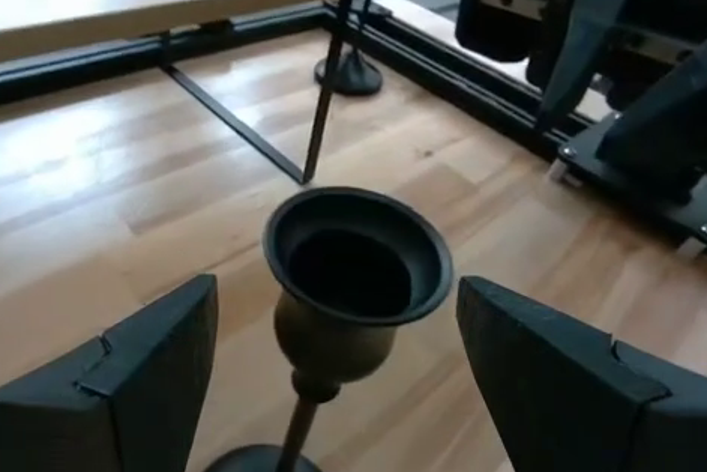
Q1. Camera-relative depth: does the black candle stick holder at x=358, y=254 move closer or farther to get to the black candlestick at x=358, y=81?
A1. Farther

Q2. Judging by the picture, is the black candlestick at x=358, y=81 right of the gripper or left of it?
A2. Right

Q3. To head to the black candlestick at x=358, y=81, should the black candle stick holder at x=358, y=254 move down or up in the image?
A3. Up

